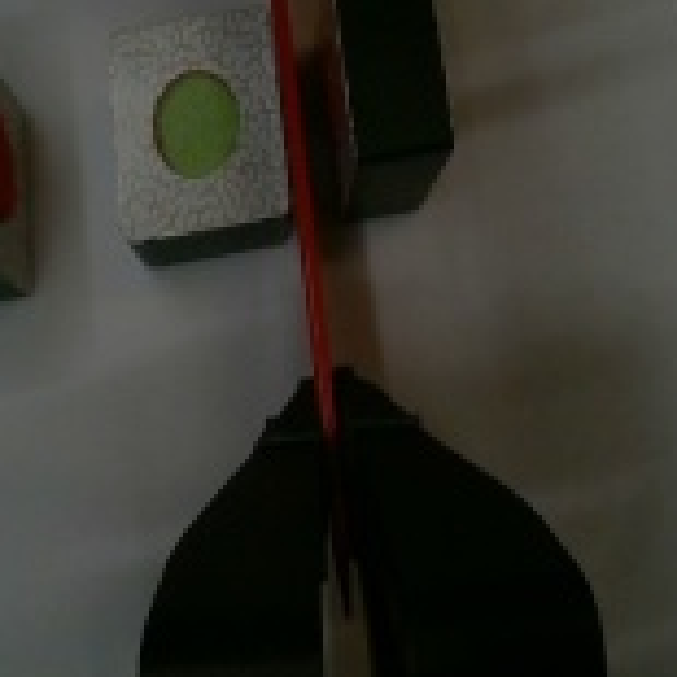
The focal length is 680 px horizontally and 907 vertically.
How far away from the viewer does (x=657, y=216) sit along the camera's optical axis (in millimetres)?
156

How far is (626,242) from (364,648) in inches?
3.56

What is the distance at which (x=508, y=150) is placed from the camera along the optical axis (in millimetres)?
154

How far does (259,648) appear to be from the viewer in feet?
0.238

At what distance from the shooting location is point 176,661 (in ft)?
0.234

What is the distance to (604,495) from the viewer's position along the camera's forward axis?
0.154 meters

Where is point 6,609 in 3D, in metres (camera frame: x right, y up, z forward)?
(-0.073, -0.044, 0.144)

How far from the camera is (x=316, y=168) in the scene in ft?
0.506

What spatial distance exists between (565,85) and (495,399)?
5.7 cm

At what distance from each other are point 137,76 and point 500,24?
0.082 meters

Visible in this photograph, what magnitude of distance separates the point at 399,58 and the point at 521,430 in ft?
0.224

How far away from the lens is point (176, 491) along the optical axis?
5.80 inches

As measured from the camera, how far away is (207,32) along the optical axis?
0.133 meters

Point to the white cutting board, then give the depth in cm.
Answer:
(15, 508), 14.4 cm

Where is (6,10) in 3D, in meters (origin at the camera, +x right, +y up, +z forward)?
(-0.075, 0.055, 0.147)

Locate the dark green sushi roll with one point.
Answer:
(207, 150)
